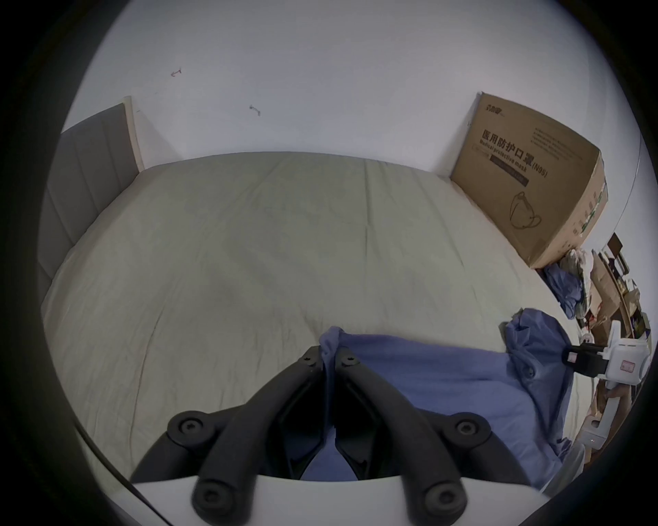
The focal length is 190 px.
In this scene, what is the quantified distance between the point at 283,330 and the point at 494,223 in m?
0.803

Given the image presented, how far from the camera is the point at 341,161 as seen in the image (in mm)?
637

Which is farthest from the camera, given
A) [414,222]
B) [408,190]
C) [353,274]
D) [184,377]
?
[408,190]

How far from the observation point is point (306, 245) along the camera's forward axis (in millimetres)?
320

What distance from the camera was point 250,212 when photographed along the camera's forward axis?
0.363 metres

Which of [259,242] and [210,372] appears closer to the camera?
[210,372]

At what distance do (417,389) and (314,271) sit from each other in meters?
0.215

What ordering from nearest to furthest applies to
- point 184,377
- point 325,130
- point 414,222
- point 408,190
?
point 184,377 < point 414,222 < point 408,190 < point 325,130

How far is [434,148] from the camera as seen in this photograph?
27.93 inches

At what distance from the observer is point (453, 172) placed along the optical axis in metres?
0.780

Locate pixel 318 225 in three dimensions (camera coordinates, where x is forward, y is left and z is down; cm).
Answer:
(35.9, 2.1, -7.1)

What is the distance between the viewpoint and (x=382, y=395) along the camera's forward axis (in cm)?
6.1

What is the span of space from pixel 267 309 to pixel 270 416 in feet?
0.639

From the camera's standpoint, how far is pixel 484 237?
45.1cm

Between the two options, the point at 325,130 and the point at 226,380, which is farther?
the point at 325,130

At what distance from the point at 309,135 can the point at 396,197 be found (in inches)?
17.19

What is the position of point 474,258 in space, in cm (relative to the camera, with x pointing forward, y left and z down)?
(37.3, -33.8, -1.3)

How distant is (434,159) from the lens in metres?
0.748

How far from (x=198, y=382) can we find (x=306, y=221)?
0.312 metres

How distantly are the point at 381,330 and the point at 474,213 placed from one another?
614 millimetres

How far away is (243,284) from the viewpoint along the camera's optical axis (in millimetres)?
253

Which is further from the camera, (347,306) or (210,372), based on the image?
(347,306)

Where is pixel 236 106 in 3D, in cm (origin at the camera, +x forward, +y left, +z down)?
(50.9, 34.2, -58.2)
